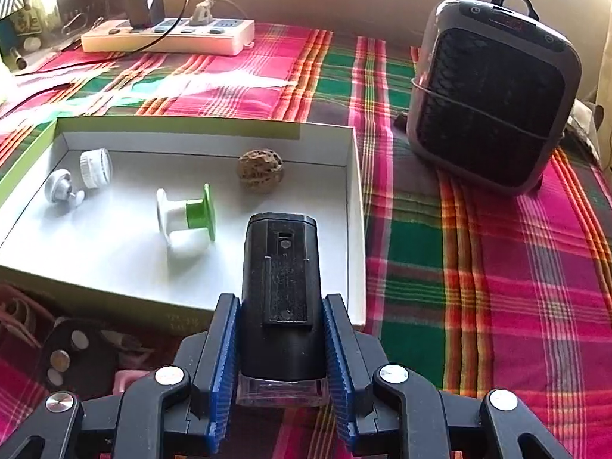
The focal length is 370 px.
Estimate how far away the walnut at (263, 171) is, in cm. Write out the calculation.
Actual span ≈ 2.8 cm
Edge pixels: (237, 171), (282, 171)
Span in the image = 282 − 237 = 45 px
Depth = focal length × actual span ÷ span in the image = 370 × 2.8 ÷ 45 = 23.0 cm
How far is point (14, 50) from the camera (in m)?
0.485
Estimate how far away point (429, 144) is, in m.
0.251
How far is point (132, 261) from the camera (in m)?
0.205
